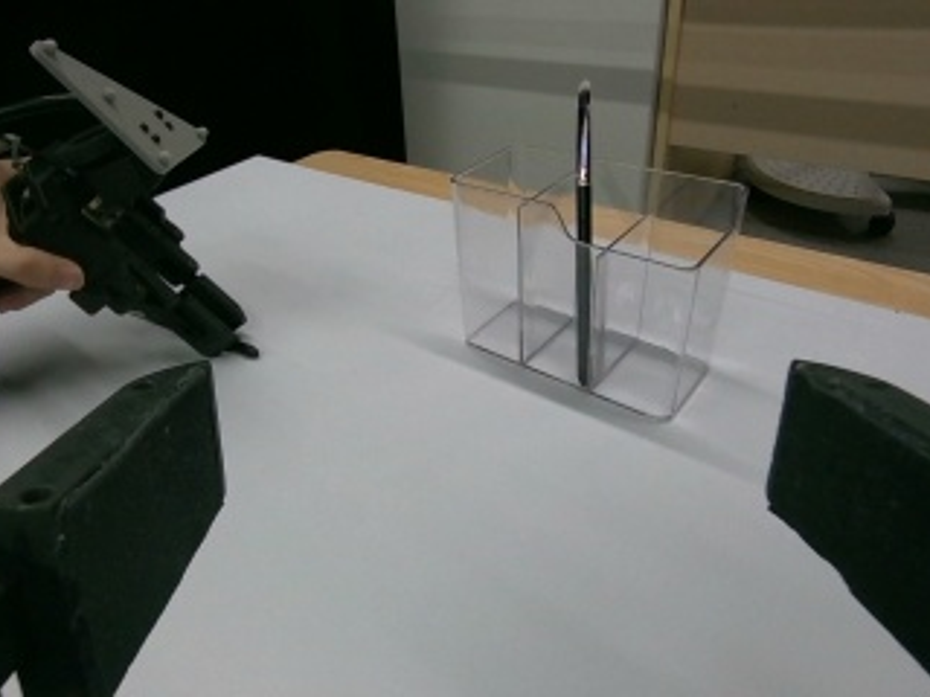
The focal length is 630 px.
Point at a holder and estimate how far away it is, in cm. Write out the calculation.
Position in the image: (666, 216)
Opposite edges: (557, 375), (606, 159)
Span in pixels = sqrt((606 - 557)^2 + (375 - 159)^2) = 221 px
Actual span ≈ 11.4 cm
Depth = focal length * actual span / span in pixels = 630 * 11.4 / 221 = 32.5 cm
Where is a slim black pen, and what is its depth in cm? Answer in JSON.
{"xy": [585, 88], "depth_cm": 31.6}
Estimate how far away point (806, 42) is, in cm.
119.9
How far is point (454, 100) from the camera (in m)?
1.728
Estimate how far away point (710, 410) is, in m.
0.311
